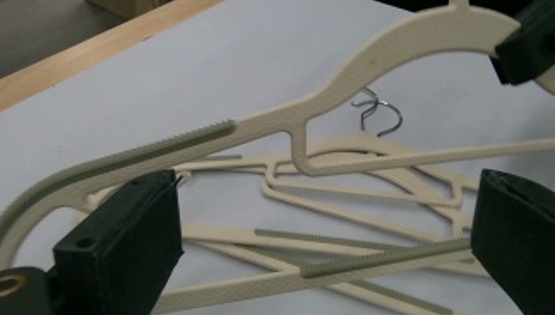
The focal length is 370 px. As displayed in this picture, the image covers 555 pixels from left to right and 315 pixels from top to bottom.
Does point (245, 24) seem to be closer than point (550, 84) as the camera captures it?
No

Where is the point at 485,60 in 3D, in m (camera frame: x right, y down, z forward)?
(0.241, -0.112, 0.426)

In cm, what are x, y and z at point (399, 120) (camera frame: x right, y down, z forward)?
(11.8, -3.5, 35.6)

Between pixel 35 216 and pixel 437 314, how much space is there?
224 millimetres

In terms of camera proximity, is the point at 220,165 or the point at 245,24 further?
the point at 245,24

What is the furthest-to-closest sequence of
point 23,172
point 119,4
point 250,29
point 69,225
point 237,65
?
point 119,4 → point 250,29 → point 237,65 → point 23,172 → point 69,225

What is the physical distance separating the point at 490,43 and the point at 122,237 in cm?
18.1

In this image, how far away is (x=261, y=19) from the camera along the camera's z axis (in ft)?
1.640

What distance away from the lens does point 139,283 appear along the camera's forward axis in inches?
2.85

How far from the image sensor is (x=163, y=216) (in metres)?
0.083

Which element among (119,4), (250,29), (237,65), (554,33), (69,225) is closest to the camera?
(554,33)

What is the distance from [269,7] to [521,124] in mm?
347

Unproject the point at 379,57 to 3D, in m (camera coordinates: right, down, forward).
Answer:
(0.045, -0.044, 0.164)

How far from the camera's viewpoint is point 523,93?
383 mm

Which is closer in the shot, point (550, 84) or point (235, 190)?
point (550, 84)

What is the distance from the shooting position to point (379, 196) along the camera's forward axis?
11.51 inches

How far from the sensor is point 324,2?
0.532 m

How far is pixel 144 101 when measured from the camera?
38.1cm

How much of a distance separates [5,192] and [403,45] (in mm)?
317

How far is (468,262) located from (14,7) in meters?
2.317

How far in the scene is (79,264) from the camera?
6.1cm

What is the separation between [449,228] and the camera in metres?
0.271

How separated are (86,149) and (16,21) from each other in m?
1.896
